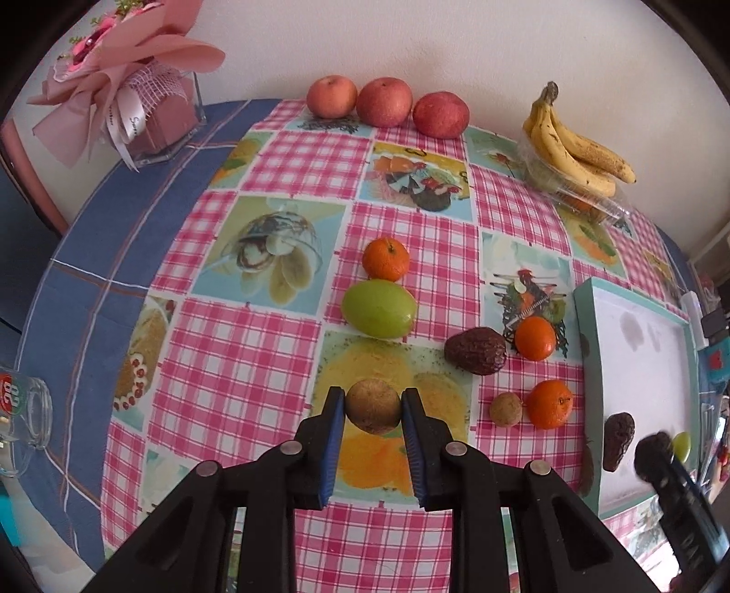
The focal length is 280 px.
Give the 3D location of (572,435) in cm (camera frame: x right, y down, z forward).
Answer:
(17.8, 10.0, 18.3)

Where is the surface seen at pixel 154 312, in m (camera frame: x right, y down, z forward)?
(-0.187, -0.008, 0.191)

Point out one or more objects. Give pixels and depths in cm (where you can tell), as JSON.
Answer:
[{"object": "small round brown fruit", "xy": [371, 415], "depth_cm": 11.1}, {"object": "green fruit", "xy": [378, 309], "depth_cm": 17.6}, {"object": "dark avocado", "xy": [474, 350], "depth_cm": 17.9}, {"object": "glass jar", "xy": [26, 410]}, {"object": "glass vase", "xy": [156, 115]}]

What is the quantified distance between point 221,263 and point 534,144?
375 mm

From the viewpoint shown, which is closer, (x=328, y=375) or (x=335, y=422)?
(x=335, y=422)

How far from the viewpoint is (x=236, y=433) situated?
6.53 inches

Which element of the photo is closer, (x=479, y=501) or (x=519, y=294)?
(x=479, y=501)

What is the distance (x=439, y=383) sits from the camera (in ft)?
0.635

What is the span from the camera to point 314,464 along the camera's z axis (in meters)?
0.071

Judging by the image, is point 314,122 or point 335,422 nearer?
point 335,422

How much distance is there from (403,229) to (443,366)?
12.6 cm

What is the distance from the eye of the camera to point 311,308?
0.677 ft

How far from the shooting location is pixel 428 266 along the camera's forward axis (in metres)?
0.231

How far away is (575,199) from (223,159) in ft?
1.528

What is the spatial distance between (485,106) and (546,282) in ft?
1.017

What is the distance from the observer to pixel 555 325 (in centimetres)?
22.3

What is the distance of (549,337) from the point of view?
7.25 inches

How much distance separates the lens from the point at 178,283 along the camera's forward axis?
0.203 meters
